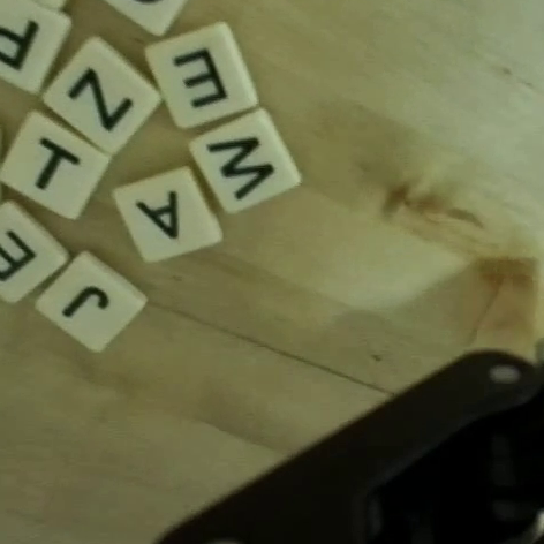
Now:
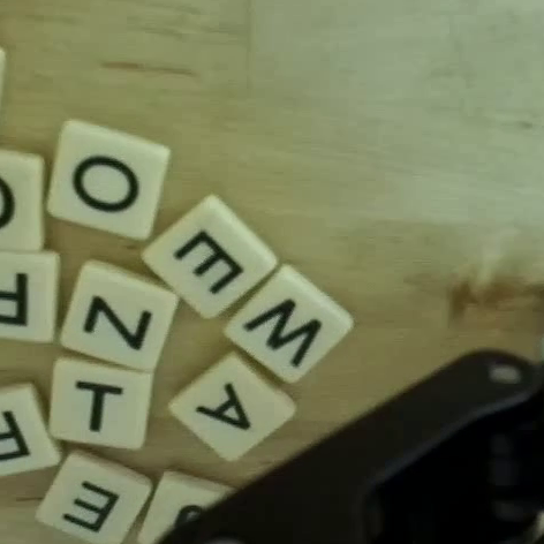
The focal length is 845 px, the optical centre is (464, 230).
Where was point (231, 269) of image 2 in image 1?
[216, 91]
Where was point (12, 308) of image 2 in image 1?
[12, 50]
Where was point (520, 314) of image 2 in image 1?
[441, 229]
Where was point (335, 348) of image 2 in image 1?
[277, 197]
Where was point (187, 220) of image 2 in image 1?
[196, 35]
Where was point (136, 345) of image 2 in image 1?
[108, 126]
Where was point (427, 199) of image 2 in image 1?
[400, 100]
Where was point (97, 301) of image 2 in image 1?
[90, 73]
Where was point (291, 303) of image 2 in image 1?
[255, 142]
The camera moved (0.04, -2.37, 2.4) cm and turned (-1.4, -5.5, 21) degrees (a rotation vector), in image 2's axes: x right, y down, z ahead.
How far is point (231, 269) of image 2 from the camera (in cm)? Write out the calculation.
In image 1: (216, 91)
Lens distortion: small
With the camera's turn undone = (216, 91) rotated by (1.4, 5.5, -21) degrees = (264, 156)
Parallax in y = 156 − 269 = -113 px
Pixels from centre = 156 − 230 = -74 px
Depth = (focal length × move down − pixels from centre × move ahead) / parallax = (845 × (-2.37) − (-74) × 2.4) / (-113) = (-2002.65 − (-177.6)) / (-113) = -1825.05 / (-113) = 16.2 cm
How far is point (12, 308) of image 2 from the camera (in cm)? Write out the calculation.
In image 1: (12, 50)
Lens distortion: small
With the camera's turn undone = (12, 50) rotated by (1.4, 5.5, -21) degrees = (73, 190)
Parallax in y = 190 − 308 = -118 px
Pixels from centre = 190 − 230 = -40 px
Depth = (focal length × move down − pixels from centre × move ahead) / parallax = (845 × (-2.37) − (-40) × 2.4) / (-118) = (-2002.65 − (-96)) / (-118) = -1906.65 / (-118) = 16.2 cm
